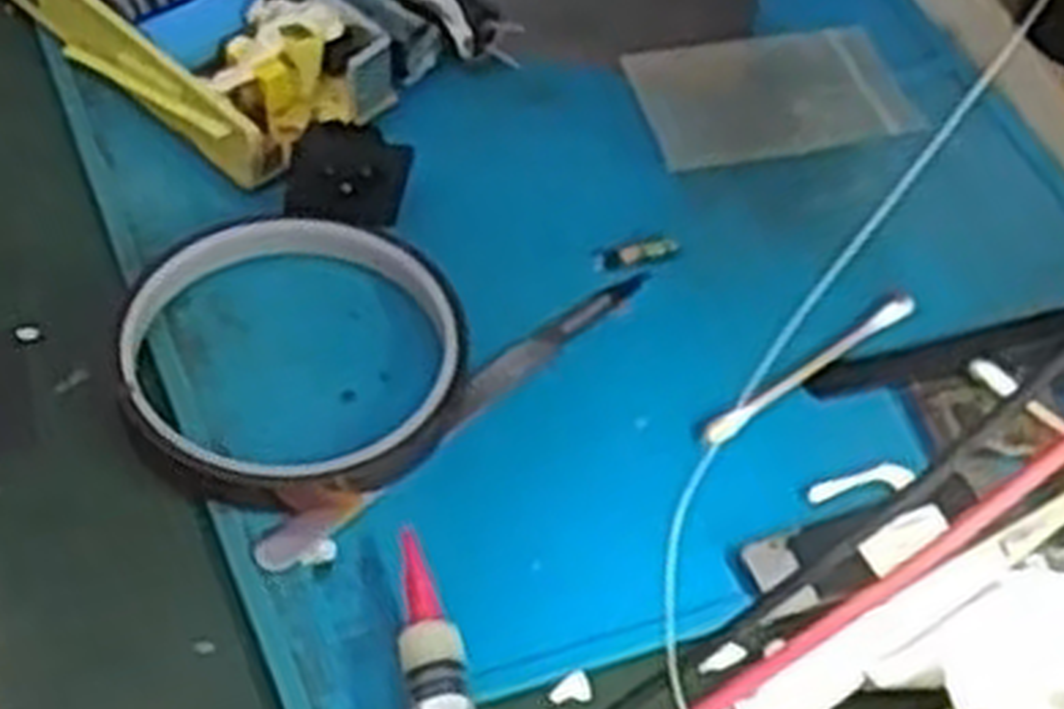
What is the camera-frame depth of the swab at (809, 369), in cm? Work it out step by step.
Opposite edges: (702, 443), (912, 297)
Actual size across the line of sight ≈ 6.3 cm
Size in pixels = √((912 - 702)² + (443 - 297)²) = 256 px
Focal length ≈ 1720 px
Distance from the camera = focal length · actual size / size in pixels = 1720 · 6.3 / 256 = 42.3 cm
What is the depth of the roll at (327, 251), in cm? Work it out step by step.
Opposite edges: (114, 360), (468, 360)
Actual size across the line of sight ≈ 8.8 cm
Size in pixels = 468 - 114 = 354 px
Distance from the camera = focal length · actual size / size in pixels = 1720 · 8.8 / 354 = 42.8 cm
